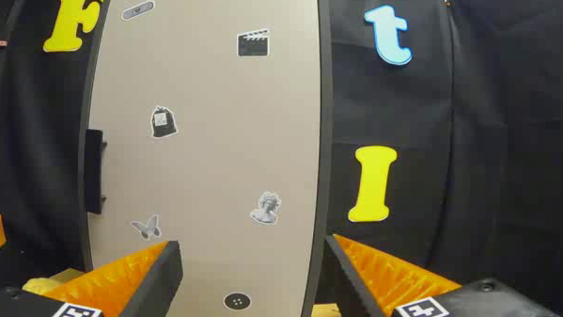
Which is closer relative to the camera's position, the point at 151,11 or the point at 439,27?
the point at 151,11

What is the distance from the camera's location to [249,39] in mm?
398

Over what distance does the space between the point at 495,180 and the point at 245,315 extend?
0.929 meters

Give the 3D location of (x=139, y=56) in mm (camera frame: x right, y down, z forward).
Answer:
(-220, -174, 404)

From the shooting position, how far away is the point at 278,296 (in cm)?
42.2

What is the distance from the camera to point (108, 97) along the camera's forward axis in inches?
16.11

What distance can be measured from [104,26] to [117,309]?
505mm

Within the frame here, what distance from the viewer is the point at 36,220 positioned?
821mm

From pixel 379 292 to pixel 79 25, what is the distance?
123.3 centimetres

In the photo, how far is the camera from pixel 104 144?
1.354 feet

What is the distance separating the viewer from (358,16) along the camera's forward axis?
0.987 metres

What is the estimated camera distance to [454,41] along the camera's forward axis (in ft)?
3.329

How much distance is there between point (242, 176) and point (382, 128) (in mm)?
717

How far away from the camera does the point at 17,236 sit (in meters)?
0.801

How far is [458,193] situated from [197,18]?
107.5 centimetres

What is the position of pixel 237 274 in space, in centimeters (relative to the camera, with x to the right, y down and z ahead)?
(-6.0, 20.0, 42.2)

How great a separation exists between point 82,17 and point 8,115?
0.530 meters

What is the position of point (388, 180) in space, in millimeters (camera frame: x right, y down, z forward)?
(370, 95, 1000)

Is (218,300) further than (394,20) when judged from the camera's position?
No

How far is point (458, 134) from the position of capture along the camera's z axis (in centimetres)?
101.0

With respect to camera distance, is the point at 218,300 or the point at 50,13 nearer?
the point at 218,300
